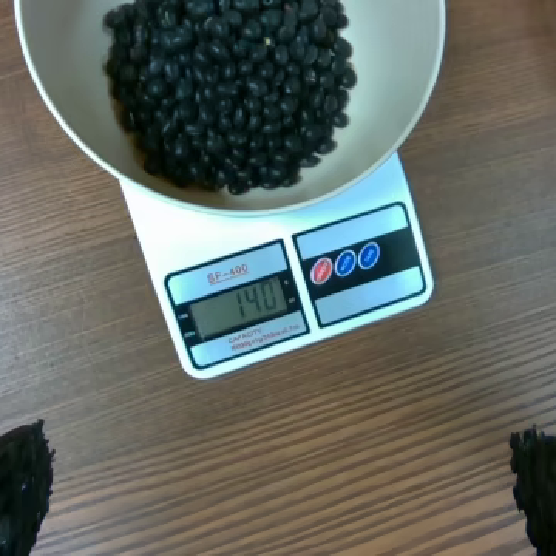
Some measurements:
remaining gripper advance to the white scale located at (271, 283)? -> Only counting the approach direction, the white scale is forward of the fingertip plane by 7.1 inches.
how much distance between gripper fingers and the white bowl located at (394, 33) -> The Euclidean distance from the gripper fingertips to the white bowl is 8.3 inches.
To get my fingers lined up with the white scale, which way and how far do I move sideways? -> The lateral offset of the white scale from the gripper fingertips is 0.5 inches to the left.
